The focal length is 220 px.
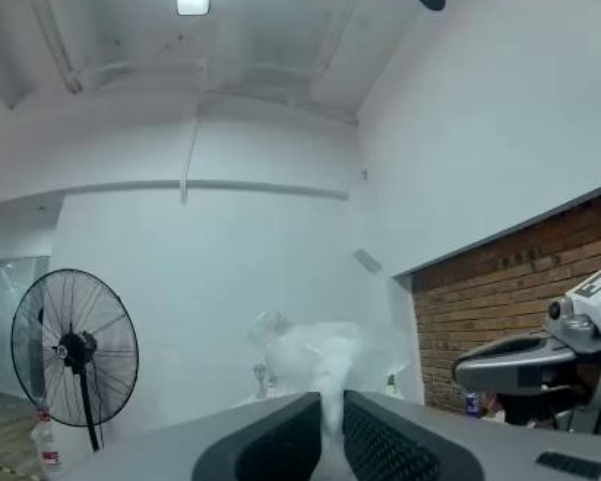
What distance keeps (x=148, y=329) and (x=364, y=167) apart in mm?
2365

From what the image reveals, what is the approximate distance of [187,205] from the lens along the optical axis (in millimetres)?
1751

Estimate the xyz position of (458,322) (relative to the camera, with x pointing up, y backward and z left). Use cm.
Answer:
(-50.2, -114.1, -102.2)

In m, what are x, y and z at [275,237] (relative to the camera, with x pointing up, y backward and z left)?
(0.025, -1.780, 0.198)

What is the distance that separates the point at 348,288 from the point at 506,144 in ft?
4.704

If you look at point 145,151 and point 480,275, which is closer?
point 480,275

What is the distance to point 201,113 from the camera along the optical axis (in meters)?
2.089

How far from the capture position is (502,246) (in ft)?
3.023

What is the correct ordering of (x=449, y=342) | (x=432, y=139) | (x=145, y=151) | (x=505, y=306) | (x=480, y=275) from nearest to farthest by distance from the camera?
(x=505, y=306) → (x=480, y=275) → (x=449, y=342) → (x=432, y=139) → (x=145, y=151)

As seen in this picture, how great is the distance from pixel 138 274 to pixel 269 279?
99.4cm

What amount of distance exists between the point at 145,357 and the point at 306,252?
1432 millimetres

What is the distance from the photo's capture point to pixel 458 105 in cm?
110.3

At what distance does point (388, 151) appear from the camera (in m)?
1.832

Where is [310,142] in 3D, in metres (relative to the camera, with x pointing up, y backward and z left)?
(0.982, -2.186, -0.086)

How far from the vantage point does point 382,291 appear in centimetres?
166.4

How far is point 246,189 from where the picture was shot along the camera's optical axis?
6.239 ft

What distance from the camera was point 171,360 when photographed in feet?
4.247

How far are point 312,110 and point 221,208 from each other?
152.9cm

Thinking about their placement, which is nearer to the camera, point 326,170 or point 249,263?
point 249,263

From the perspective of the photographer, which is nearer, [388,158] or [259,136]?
[388,158]

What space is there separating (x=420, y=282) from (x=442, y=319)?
35.2 centimetres

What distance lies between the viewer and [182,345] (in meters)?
1.347

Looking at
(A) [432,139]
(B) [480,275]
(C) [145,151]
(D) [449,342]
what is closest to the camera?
(B) [480,275]
